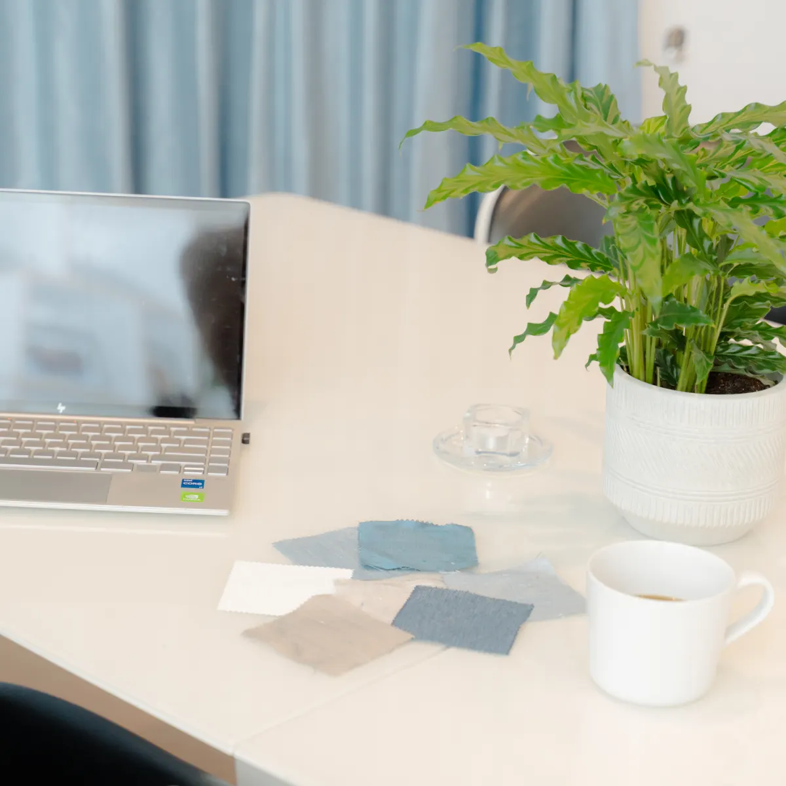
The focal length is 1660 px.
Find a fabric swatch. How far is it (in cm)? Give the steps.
Location: (329, 636)
Edge pixels: (246, 631), (409, 639)
Size in pixels = √((409 - 246)² + (639 - 631)²) = 163 px
Actual size ≈ 10.1 cm
Distance from the camera = focal length × actual size / size in pixels = 1660 × 10.1 / 163 = 102.9 cm
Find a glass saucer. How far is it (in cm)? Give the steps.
Location: (491, 460)
Edge pixels: (435, 449), (547, 459)
Size in pixels = √((547 - 435)² + (459 - 449)²) = 112 px
Actual size ≈ 8.7 cm
Distance from the camera = focal length × actual size / size in pixels = 1660 × 8.7 / 112 = 128.9 cm
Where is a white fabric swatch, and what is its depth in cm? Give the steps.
Location: (276, 586)
Edge pixels: (221, 596), (350, 577)
Size in pixels = √((350 - 221)² + (596 - 577)²) = 130 px
Actual size ≈ 8.5 cm
Distance from the camera = focal length × actual size / size in pixels = 1660 × 8.5 / 130 = 108.5 cm
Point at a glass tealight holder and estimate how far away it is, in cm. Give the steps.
Location: (492, 441)
Edge pixels: (433, 440), (550, 445)
Size in pixels = √((550 - 433)² + (445 - 440)²) = 117 px
Actual size ≈ 9.0 cm
Distance from the camera = focal length × actual size / size in pixels = 1660 × 9.0 / 117 = 127.7 cm
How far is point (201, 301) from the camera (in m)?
1.270
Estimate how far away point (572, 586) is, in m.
1.090
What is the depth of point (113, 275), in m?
1.267
